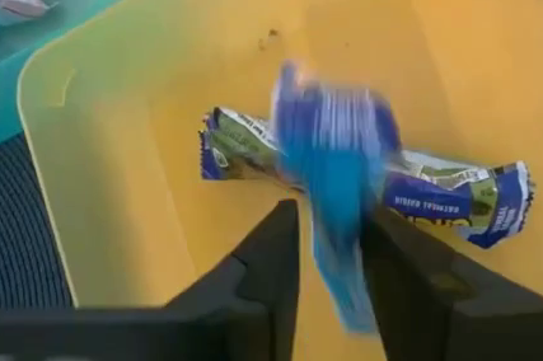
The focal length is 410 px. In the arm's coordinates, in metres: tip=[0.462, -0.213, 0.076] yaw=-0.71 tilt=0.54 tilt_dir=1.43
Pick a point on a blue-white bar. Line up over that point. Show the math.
Blue-white bar: pixel (333, 174)
Spot straight below the gripper: (327, 221)
Offset right in the image ≈ 0.004 m
Offset up in the image ≈ 0.012 m
Image right, in the arm's axes = (cos(yaw), sin(yaw)) = (cos(-0.71), sin(-0.71)) = (0.758, -0.652)
Image up, in the arm's axes = (-sin(yaw), cos(yaw)) = (0.652, 0.758)
Move = offset right × image right + offset up × image up = 0.004 × (0.758, -0.652) + 0.012 × (0.652, 0.758) = (0.011, 0.006) m
Target = tip + move = (0.462, -0.213) + (0.011, 0.006) = (0.473, -0.207) m
Length of the move = √(0.011² + 0.006²) = 0.013 m
Lined up before moving (within 0.02 m)? 0.013 < 0.02, so yes
